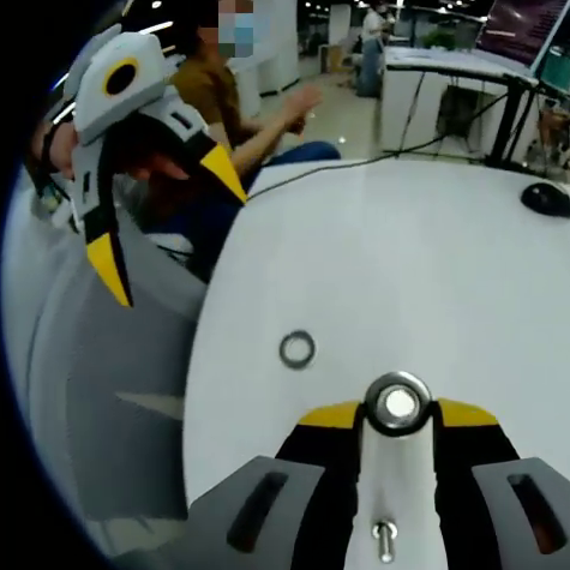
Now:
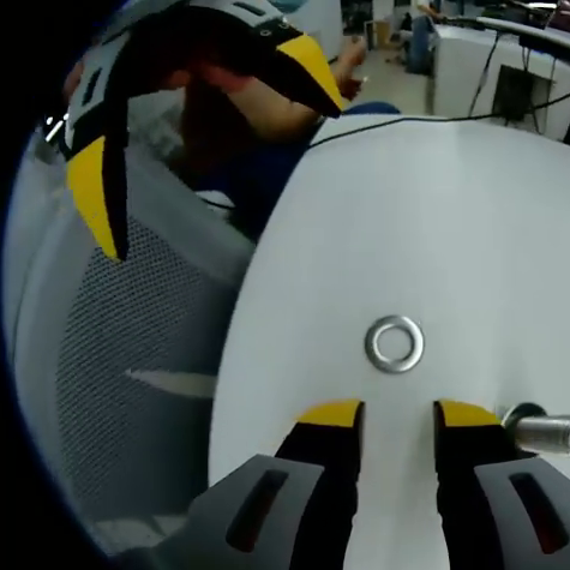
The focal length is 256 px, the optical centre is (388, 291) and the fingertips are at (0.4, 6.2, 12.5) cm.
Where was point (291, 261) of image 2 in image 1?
[232, 298]
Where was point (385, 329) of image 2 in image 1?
[293, 339]
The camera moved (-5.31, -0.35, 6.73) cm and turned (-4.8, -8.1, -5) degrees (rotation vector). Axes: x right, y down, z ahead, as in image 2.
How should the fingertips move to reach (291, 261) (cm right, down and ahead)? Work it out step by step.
Match in image 1: (232, 298)
Lens distortion: too large to triangulate
Depth ~ 18.8 cm
Right of the camera ~ -7.6 cm
Down from the camera ~ -2.4 cm
From the fingertips = (right, down, depth) - fingertips = (-7.6, -2.4, 18.8) - (0.4, 6.2, 12.5) = (-8.0, -8.6, 6.3) cm
Between the fingers? no
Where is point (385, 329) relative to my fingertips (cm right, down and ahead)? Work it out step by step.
Match in image 1: (293, 339)
Lens distortion: too large to triangulate
Depth ~ 16.0 cm
Right of the camera = (x - centre x) * depth / focal length = (385 - 388) * 16.0 / 256 = -0.2 cm
Down from the camera = (y - centre y) * depth / focal length = (329 - 291) * 16.0 / 256 = 2.4 cm
From the fingertips = (right, down, depth) - fingertips = (-0.2, 2.4, 16.0) - (0.4, 6.2, 12.5) = (-0.6, -3.8, 3.5) cm
Between the fingers? no
